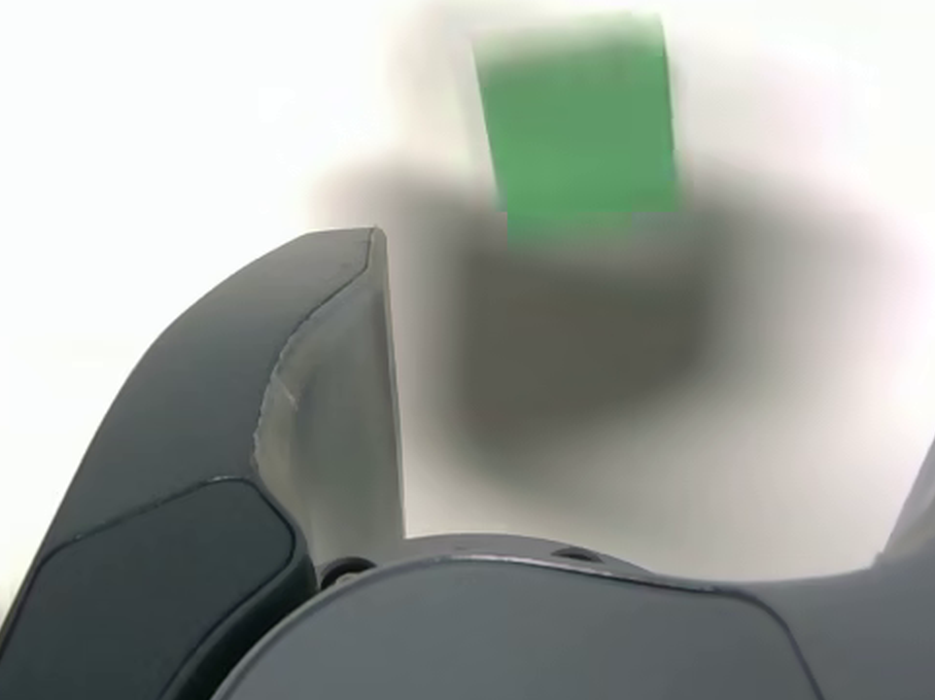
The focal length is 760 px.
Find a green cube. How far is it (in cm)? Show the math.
Location: (578, 121)
Edges: (489, 141), (671, 110)
Span in the image = √((671 − 489)² + (141 − 110)²) = 185 px
Physical span ≈ 4.0 cm
Depth = focal length × physical span ÷ span in the image = 760 × 4.0 ÷ 185 = 16.4 cm
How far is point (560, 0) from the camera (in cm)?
19.2
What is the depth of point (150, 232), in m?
0.233
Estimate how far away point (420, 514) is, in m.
0.267
